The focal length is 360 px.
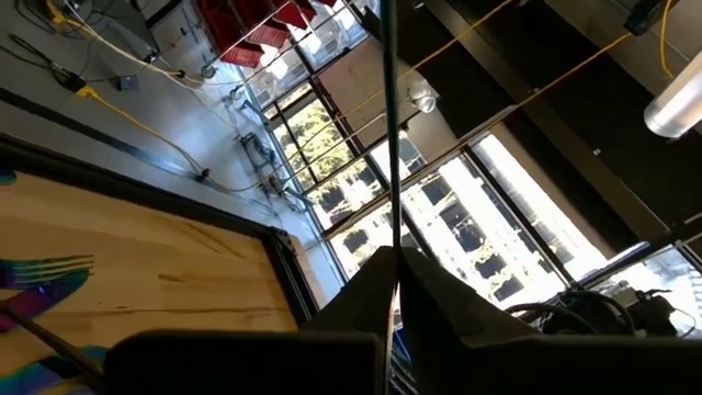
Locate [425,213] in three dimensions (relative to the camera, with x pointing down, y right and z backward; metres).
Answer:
(0.113, 0.646, -3.254)

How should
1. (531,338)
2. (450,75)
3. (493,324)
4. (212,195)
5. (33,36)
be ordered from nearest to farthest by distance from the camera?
1. (531,338)
2. (493,324)
3. (33,36)
4. (212,195)
5. (450,75)

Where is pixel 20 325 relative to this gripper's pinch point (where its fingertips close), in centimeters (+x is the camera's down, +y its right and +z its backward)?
(7.0, -24.8, -14.1)

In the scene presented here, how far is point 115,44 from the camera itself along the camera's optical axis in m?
2.117

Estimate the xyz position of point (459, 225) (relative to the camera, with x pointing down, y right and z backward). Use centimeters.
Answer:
(21.6, 92.6, -314.5)

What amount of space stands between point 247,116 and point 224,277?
3.378 m

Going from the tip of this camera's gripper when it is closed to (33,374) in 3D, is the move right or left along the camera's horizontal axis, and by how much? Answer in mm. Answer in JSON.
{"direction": "left", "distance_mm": 233}

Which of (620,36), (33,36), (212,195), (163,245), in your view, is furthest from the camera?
(620,36)

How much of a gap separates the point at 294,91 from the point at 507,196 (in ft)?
7.842

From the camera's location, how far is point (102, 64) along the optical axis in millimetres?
1932

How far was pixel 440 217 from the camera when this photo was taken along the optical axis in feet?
10.519

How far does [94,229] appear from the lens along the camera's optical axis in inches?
14.09

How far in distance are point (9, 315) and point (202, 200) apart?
6.313ft

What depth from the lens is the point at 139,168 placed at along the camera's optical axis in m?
1.717

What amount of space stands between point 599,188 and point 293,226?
2425 mm

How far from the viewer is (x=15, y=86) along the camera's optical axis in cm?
133.4

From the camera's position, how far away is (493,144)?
310.2 cm

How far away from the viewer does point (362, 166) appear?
3461 millimetres

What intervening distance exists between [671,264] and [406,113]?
7.526 ft

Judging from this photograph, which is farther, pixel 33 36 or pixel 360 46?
pixel 360 46

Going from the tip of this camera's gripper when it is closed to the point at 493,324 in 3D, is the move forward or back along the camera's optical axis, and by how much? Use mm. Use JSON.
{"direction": "back", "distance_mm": 49}

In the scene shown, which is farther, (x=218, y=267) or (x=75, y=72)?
(x=75, y=72)

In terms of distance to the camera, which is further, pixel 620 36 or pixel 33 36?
pixel 620 36

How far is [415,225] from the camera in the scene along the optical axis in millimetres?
3257

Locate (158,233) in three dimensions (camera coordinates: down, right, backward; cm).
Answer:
(4.0, -24.3, -43.7)

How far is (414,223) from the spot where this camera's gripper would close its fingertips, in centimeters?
320.5

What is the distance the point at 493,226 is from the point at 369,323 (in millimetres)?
3229
